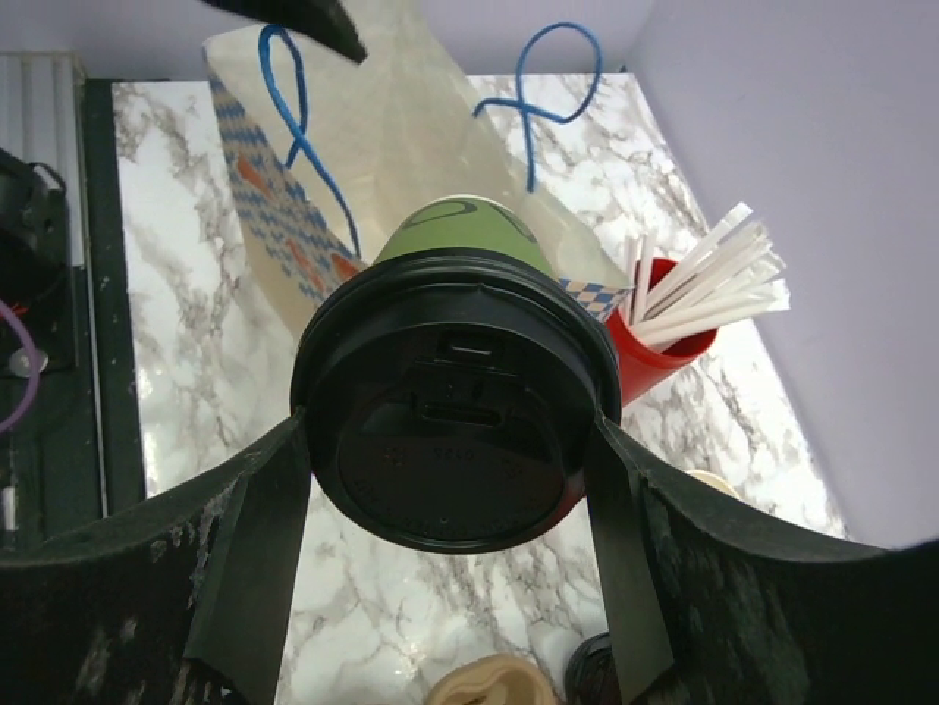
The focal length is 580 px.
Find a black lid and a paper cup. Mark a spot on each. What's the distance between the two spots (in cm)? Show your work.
Black lid: at (455, 375), depth ≈ 13.1 cm
Paper cup: at (643, 367), depth ≈ 53.0 cm
Difference across the image ≈ 16.1 cm
Depth difference = 53.0 - 13.1 = 39.9 cm
Distance = √(difference across the image² + depth difference²) = √(16.1² + 39.9²) = 43.0 cm
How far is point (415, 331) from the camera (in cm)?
12.5
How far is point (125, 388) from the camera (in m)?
0.536
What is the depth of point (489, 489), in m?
0.151
